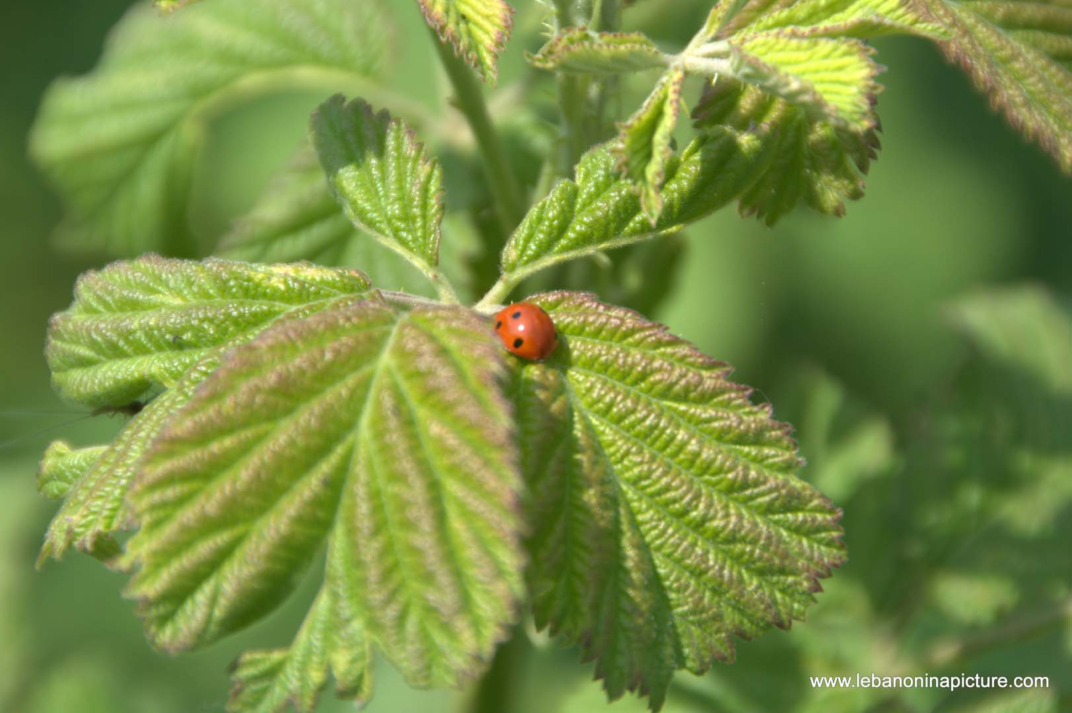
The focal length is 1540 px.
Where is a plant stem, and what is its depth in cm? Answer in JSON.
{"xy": [483, 137], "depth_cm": 18.0}
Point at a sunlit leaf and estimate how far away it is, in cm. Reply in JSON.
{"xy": [660, 502], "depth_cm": 14.5}
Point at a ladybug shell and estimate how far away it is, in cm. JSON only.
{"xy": [526, 331], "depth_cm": 14.3}
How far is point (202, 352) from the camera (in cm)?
14.6
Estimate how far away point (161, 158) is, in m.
0.217
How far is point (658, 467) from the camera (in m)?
0.145
